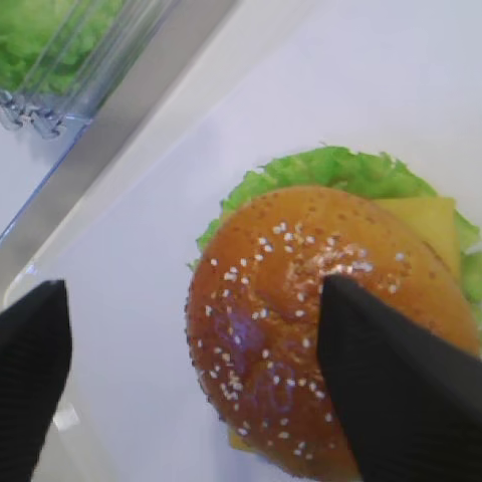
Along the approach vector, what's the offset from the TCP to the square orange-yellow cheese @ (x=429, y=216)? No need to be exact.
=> 4 centimeters
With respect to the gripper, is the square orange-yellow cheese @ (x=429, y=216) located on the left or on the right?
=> right
